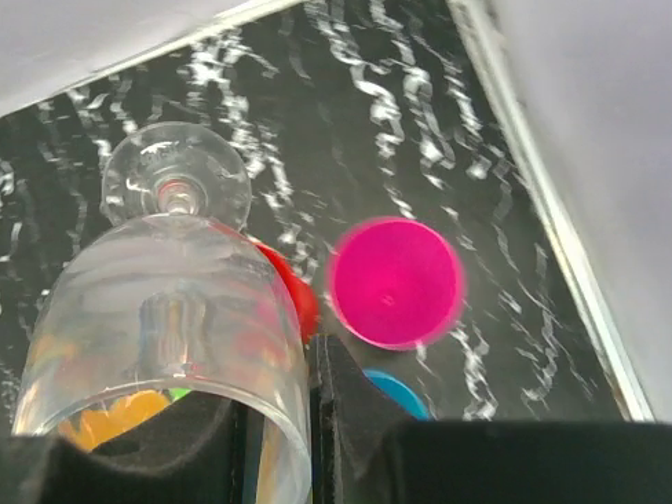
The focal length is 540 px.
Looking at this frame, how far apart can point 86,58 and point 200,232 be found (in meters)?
0.507

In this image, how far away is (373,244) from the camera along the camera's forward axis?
0.364 m

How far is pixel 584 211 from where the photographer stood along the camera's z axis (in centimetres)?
50.3

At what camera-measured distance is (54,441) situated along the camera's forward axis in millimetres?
33

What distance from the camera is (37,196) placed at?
21.32 inches

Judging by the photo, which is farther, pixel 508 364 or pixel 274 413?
pixel 508 364

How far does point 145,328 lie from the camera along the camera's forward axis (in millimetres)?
105

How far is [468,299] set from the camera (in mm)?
503

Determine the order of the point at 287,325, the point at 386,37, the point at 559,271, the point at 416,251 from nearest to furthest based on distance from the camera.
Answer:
the point at 287,325 < the point at 416,251 < the point at 559,271 < the point at 386,37

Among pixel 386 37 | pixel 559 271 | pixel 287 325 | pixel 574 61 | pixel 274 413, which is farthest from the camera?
pixel 386 37

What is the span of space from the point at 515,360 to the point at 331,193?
0.757 feet

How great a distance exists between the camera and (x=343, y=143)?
0.535 metres

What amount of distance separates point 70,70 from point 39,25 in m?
0.059

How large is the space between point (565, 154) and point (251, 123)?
30.1 centimetres

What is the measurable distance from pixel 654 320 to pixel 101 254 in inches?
17.77

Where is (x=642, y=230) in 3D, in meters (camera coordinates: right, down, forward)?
(0.239, -0.016, 0.429)

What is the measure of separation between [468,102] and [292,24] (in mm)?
195

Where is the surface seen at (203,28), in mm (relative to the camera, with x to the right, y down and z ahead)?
(-137, -229, 564)

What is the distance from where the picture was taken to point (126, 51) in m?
0.559

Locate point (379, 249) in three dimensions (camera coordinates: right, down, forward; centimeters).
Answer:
(2.9, -0.1, 37.1)

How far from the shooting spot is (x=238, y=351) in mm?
107

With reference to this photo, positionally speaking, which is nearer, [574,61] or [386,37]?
[574,61]
